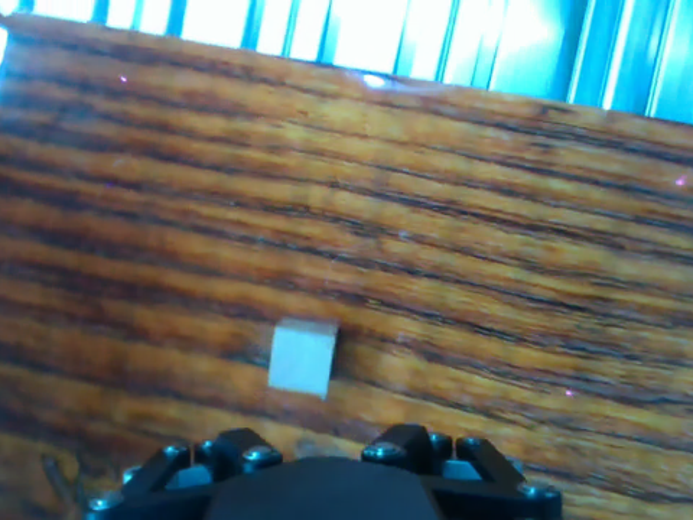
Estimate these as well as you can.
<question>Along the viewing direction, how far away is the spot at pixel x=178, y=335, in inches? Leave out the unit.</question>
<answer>12.4</answer>
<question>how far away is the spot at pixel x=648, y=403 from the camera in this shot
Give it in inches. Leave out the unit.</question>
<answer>12.1</answer>
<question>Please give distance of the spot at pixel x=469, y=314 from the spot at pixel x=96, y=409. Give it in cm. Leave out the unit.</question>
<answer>18.7</answer>
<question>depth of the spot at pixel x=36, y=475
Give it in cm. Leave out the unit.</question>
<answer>32.2</answer>
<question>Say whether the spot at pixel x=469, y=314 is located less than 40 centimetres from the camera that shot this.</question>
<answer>Yes</answer>
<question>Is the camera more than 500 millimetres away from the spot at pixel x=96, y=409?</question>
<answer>No</answer>
